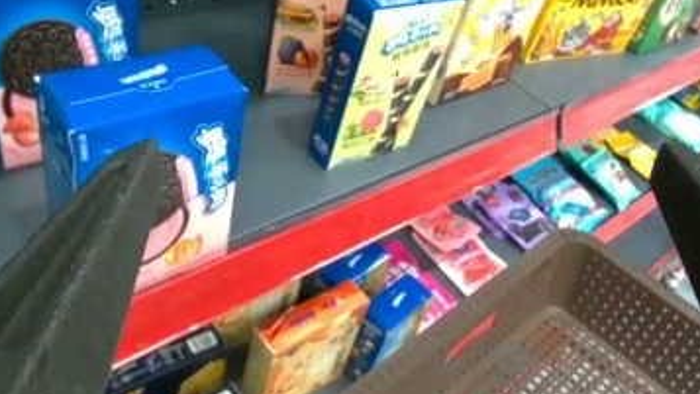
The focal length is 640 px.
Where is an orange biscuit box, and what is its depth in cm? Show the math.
Position in the image: (300, 342)
Edges: (244, 384), (364, 314)
Span in the image = sqrt((364 - 244)^2 + (384 - 314)^2) = 139 px
Physical span: about 17.1 cm
Depth = focal length * physical span / span in the image = 640 * 17.1 / 139 = 78.7 cm
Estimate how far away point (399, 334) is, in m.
0.86
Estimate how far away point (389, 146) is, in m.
0.57
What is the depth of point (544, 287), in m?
0.65
